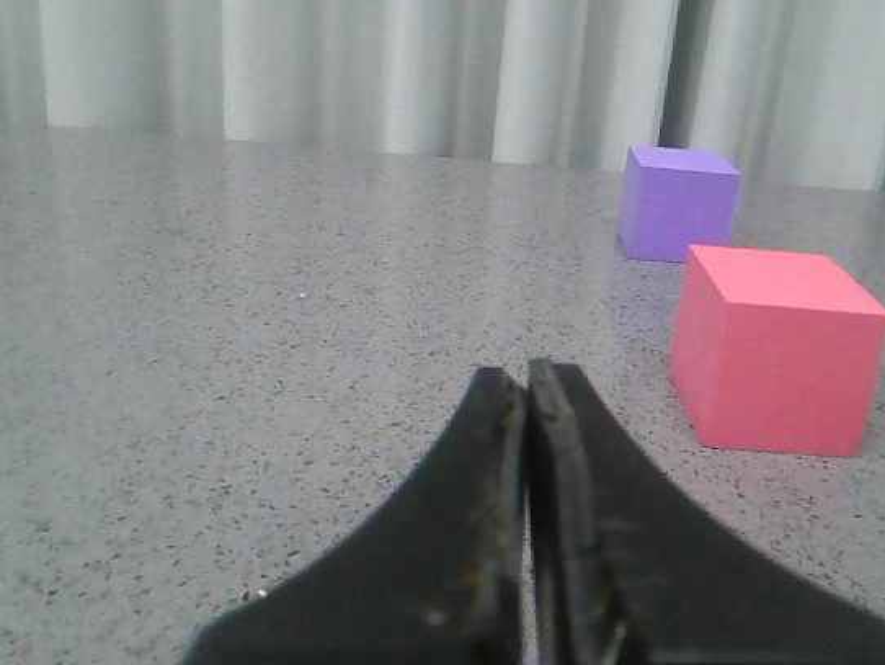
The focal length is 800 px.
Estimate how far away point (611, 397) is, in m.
0.333
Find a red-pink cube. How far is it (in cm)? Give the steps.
Position in the image: (779, 348)
Edge pixels: (673, 342), (880, 361)
Apparent size = sqrt((880 - 673)^2 + (361 - 342)^2) = 208 px
True size: about 8.3 cm
Depth = focal length * true size / apparent size = 800 * 8.3 / 208 = 31.9 cm
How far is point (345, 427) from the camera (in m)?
0.295
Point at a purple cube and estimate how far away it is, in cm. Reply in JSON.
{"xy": [678, 201], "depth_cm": 48.5}
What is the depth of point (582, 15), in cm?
70.6
